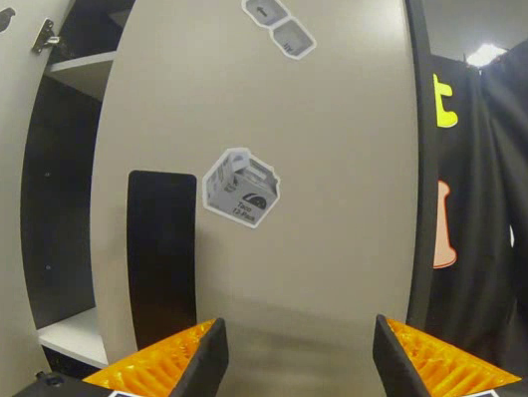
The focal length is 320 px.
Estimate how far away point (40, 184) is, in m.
0.361
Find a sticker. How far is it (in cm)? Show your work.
Position in the image: (243, 187)
Endpoints: (211, 167), (269, 211)
Size in pixels = √((269 - 211)² + (211 - 167)²) = 73 px
Actual size ≈ 6.0 cm
Distance = focal length × actual size / size in pixels = 320 × 6.0 / 73 = 26.3 cm
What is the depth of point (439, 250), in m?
0.985
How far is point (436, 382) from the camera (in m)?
0.083
